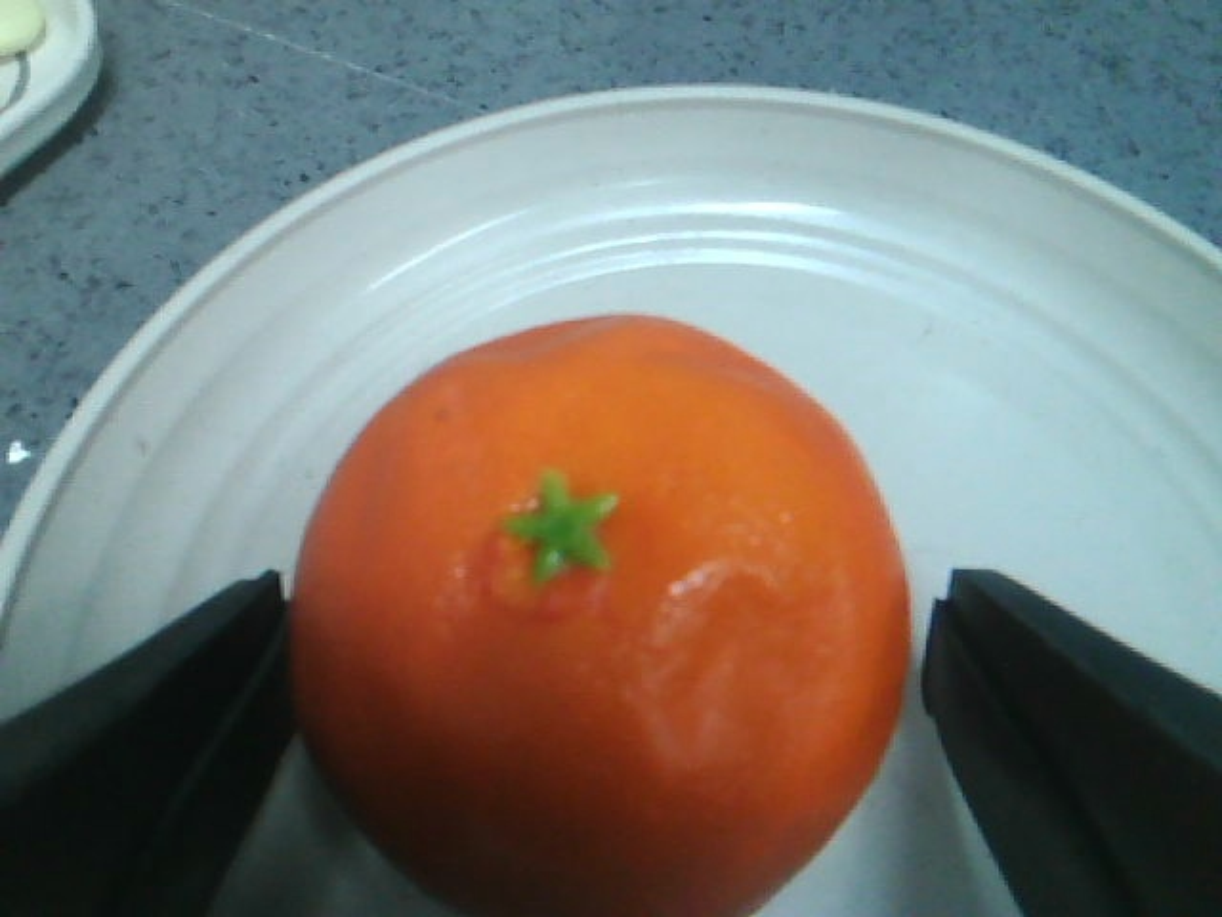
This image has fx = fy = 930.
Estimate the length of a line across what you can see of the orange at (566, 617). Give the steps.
Actual span ~ 5.8 cm
Endpoints: (293, 617), (909, 617)
Span in pixels = 909 - 293 = 616 px
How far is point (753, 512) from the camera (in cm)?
8.1
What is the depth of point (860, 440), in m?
0.157
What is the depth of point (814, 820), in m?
0.079
